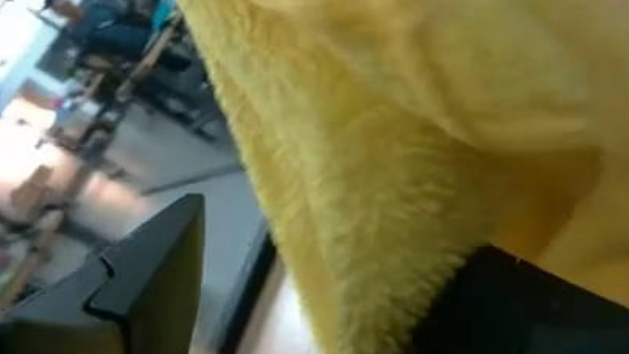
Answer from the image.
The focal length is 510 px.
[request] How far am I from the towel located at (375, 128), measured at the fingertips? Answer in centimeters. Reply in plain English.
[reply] Measured from the fingertips, the towel located at (375, 128) is 3.6cm away.
